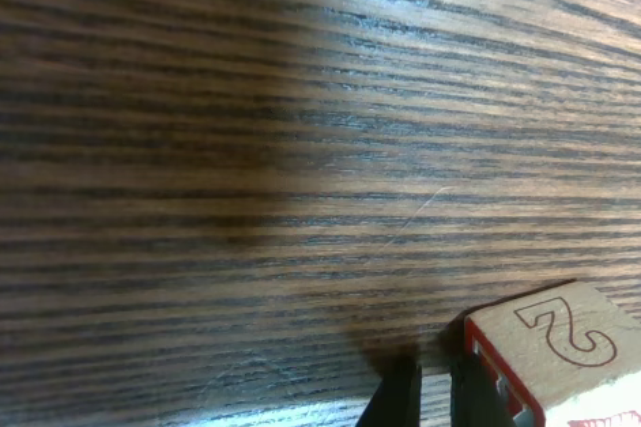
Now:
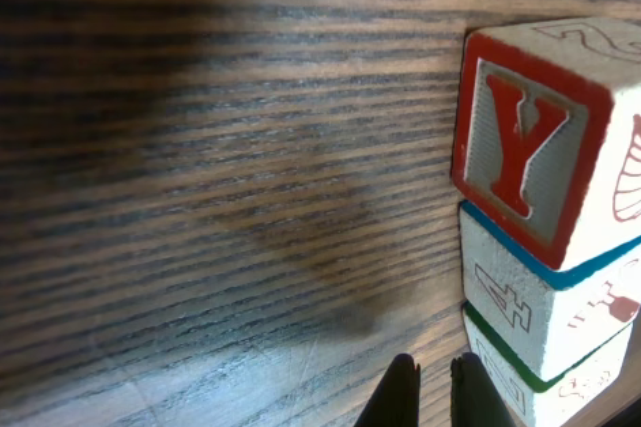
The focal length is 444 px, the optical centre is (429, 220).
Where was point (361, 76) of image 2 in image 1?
[424, 325]
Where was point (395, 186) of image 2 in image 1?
[441, 395]
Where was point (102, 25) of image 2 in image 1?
[274, 307]
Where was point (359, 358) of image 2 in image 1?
out of view
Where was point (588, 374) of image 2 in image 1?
out of view
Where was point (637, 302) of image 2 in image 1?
out of view
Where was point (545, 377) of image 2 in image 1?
out of view
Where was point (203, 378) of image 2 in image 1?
out of view
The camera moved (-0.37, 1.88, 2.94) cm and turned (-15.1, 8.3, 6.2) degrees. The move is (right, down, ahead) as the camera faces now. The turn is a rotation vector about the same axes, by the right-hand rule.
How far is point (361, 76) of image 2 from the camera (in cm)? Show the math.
Match in image 1: (424, 325)
Lens distortion: small
Corrected for the turn = (424, 325) rotated by (15.1, -8.3, -6.2) degrees = (365, 210)
Disparity in y = 210 − 76 = 134 px
Pixels from centre = 210 − 220 = -10 px
Depth = (focal length × move down − pixels from centre × move ahead) ÷ disparity = (444 × 1.88 − (-10) × 2.94) ÷ 134 = (834.72 − (-29.4)) ÷ 134 = 864.12 ÷ 134 = 6.4 cm
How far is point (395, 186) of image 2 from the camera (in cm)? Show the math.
Match in image 1: (441, 395)
Lens distortion: small
Corrected for the turn = (441, 395) rotated by (15.1, -8.3, -6.2) degrees = (389, 272)
Disparity in y = 272 − 186 = 86 px
Pixels from centre = 272 − 220 = 52 px
Depth = (focal length × move down − pixels from centre × move ahead) ÷ disparity = (444 × 1.88 − 52 × 2.94) ÷ 86 = (834.72 − 152.88) ÷ 86 = 681.84 ÷ 86 = 7.9 cm
